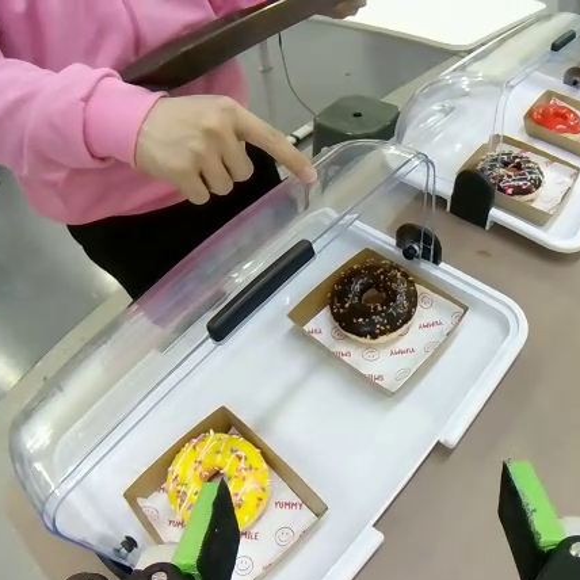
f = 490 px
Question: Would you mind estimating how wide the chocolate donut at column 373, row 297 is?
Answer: Around 9.0 cm across.

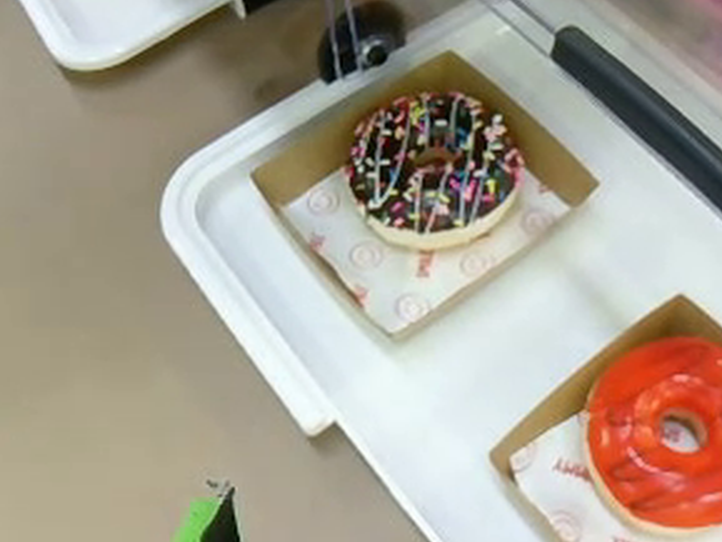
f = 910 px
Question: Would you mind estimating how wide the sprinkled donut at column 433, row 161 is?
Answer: Around 9.0 cm across.

